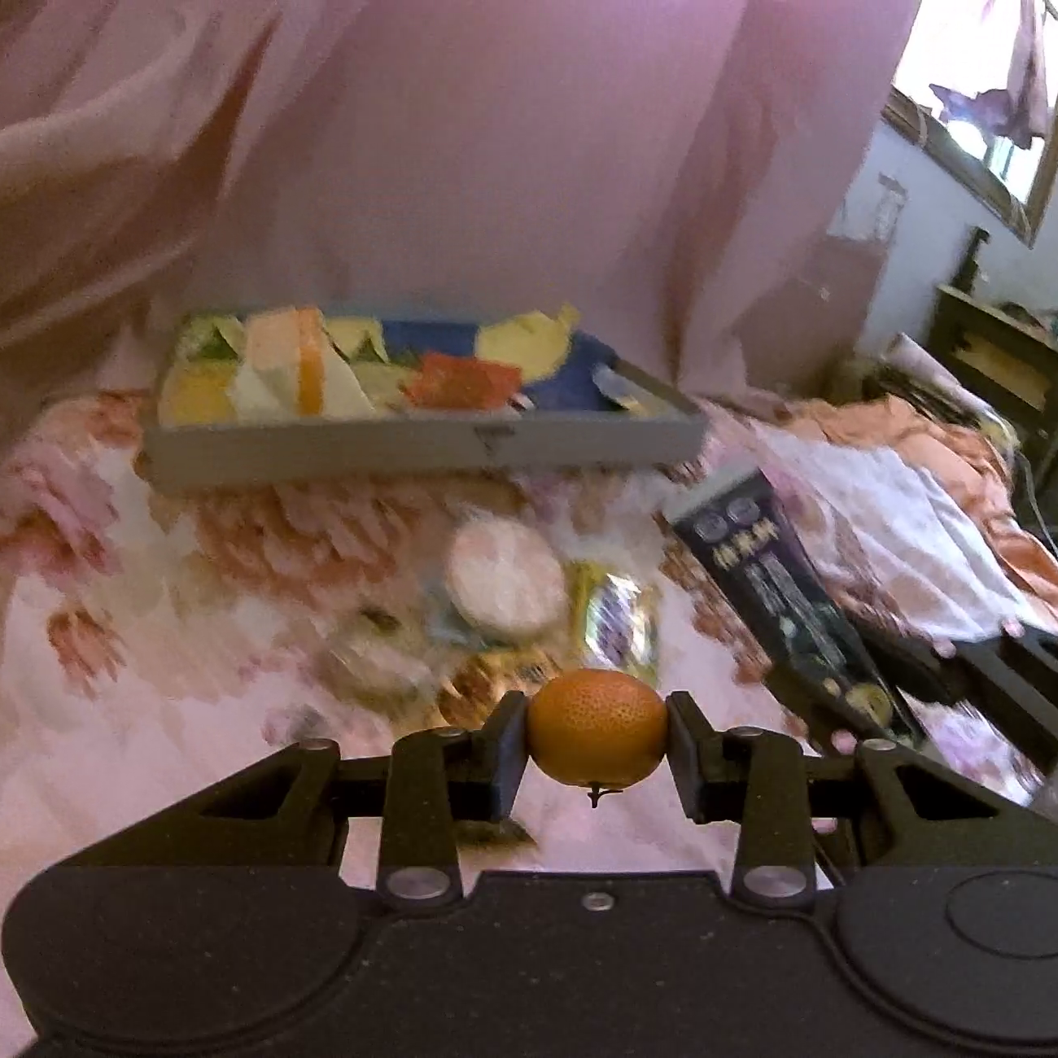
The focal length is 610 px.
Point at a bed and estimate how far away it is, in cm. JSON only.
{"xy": [103, 774], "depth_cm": 18.6}
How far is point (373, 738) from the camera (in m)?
0.265
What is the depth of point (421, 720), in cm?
27.8
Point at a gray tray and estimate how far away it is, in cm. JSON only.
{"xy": [421, 448], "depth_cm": 30.4}
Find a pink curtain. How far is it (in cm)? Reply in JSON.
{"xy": [510, 163], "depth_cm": 48.6}
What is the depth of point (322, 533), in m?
0.319
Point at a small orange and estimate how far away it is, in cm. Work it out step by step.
Pixel: (597, 727)
Endpoints: (565, 672), (626, 788)
Apparent span = √((626 - 565)² + (788 - 672)²) = 131 px
True span ≈ 2.9 cm
Depth = focal length × true span / apparent span = 610 × 2.9 / 131 = 13.5 cm
